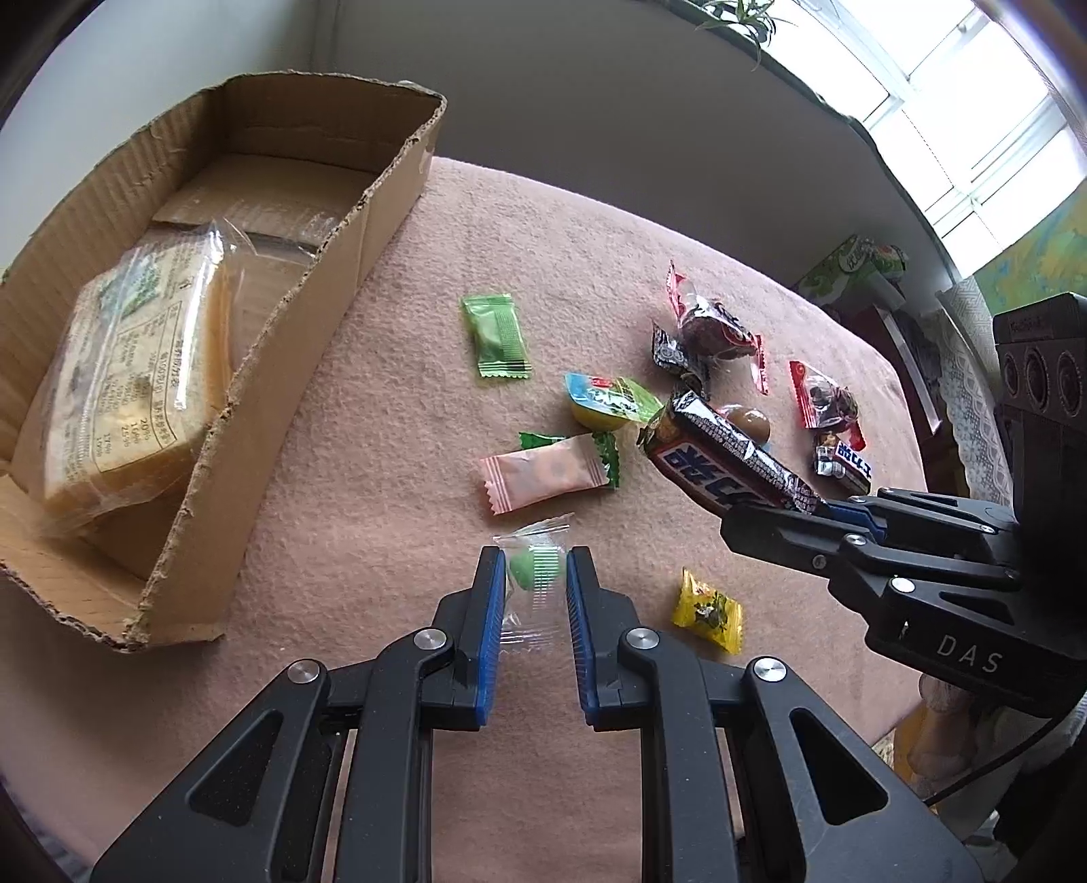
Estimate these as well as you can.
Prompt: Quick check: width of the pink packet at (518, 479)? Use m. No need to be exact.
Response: 0.02m.

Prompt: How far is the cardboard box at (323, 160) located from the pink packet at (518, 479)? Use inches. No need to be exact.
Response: 9in.

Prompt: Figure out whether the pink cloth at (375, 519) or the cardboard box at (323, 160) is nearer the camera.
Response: The pink cloth.

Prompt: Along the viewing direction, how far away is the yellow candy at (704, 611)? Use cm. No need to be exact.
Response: 16cm.

